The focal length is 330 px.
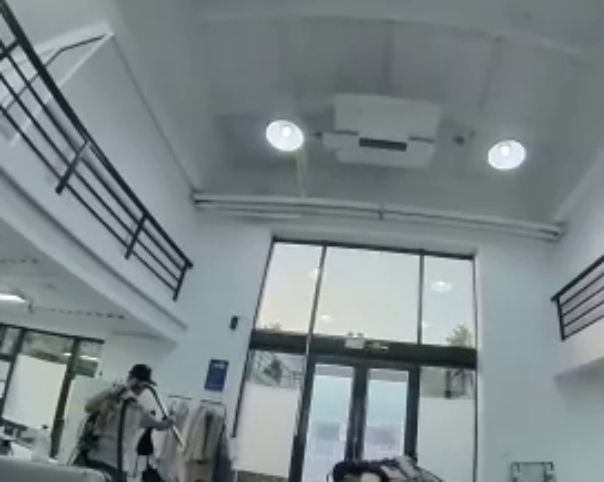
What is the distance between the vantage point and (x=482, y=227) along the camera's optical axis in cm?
467.1

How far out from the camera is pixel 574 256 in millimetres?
3790

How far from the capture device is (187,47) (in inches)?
178.27

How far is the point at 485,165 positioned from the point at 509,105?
110.7cm

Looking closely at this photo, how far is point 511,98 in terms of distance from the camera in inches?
159.66

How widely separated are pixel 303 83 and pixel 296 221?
1.993 meters

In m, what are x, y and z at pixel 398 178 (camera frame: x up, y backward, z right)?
(1.065, -5.472, 1.551)

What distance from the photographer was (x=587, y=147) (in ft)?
11.368

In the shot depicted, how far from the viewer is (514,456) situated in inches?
119.54

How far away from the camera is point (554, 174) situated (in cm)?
429.3

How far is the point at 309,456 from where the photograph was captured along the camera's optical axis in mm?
3718

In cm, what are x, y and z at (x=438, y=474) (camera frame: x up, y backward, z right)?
(-293.0, -331.9, 165.3)

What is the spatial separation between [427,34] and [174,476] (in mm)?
6127

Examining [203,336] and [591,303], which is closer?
[591,303]

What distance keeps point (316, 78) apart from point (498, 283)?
392.3 cm

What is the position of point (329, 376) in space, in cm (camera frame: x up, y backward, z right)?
(-181.1, -427.1, 33.2)

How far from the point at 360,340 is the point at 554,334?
2.852 meters

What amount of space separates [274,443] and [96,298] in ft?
9.252

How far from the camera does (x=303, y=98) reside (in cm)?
496.8

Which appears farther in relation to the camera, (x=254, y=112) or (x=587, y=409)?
(x=254, y=112)
